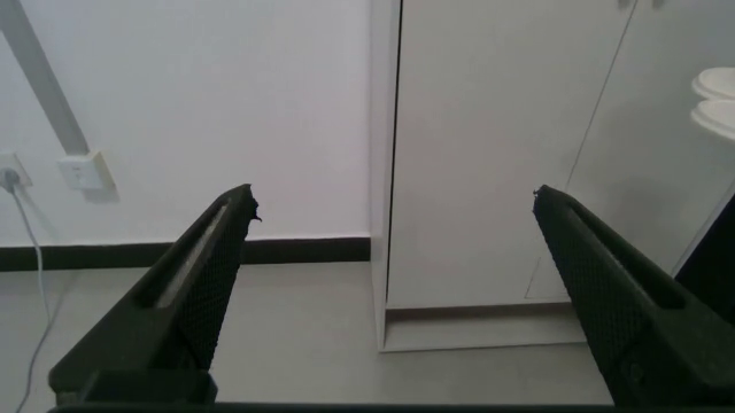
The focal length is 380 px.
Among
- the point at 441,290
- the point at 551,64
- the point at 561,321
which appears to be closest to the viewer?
the point at 551,64

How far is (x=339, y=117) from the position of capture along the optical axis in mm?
597

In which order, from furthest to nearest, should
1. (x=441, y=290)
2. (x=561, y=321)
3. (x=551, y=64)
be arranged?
1. (x=561, y=321)
2. (x=441, y=290)
3. (x=551, y=64)

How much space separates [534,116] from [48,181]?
750 mm

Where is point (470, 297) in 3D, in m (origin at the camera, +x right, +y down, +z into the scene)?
(0.152, 0.125, 0.537)

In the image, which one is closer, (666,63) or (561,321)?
(666,63)

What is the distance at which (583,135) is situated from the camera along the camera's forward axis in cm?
39.6

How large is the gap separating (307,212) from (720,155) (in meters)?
0.583

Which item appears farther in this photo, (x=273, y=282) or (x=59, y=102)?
(x=273, y=282)

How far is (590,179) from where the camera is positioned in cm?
42.7

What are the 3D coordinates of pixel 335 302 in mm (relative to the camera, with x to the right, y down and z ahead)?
(-52, 166, 680)

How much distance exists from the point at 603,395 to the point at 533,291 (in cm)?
20.4

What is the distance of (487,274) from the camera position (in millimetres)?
513

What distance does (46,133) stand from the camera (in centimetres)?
58.4

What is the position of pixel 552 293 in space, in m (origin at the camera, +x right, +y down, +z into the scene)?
(0.281, 0.123, 0.554)

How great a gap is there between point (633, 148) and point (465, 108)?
0.664 feet

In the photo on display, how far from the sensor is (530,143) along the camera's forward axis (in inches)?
15.65

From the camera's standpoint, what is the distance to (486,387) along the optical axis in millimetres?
573

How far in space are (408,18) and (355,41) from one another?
241 millimetres

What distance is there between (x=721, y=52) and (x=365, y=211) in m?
0.509

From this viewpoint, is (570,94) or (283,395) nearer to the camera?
(570,94)

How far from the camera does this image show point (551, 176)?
424 mm

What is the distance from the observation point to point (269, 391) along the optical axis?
0.559 m
